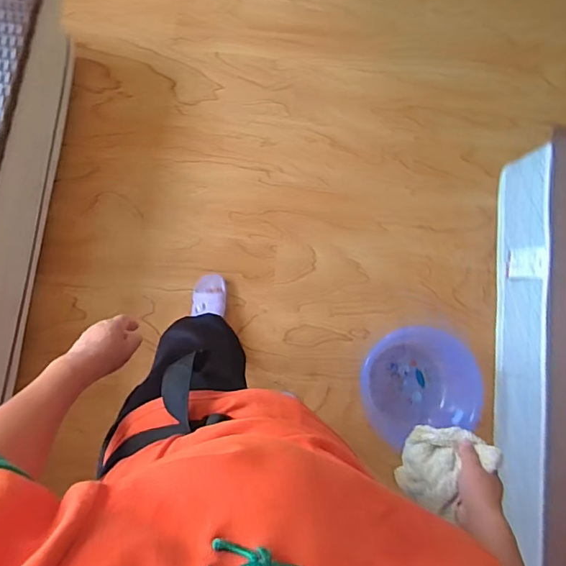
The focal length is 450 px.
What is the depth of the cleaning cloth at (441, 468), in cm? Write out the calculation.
Opposite edges: (418, 425), (497, 473)
True size ≈ 13.1 cm
Size in pixels = √((497 − 418)² + (473 − 425)²) = 92 px
Distance = focal length × true size / size in pixels = 450 × 13.1 / 92 = 64.1 cm
